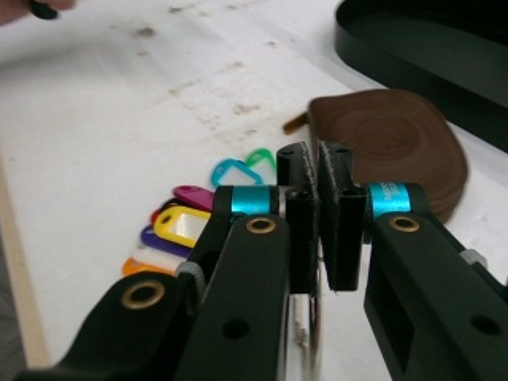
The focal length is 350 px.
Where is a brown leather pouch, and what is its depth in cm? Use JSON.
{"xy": [386, 123], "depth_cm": 21.6}
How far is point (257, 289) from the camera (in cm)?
5.5
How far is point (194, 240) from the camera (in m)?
0.19
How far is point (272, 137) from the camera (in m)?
0.26
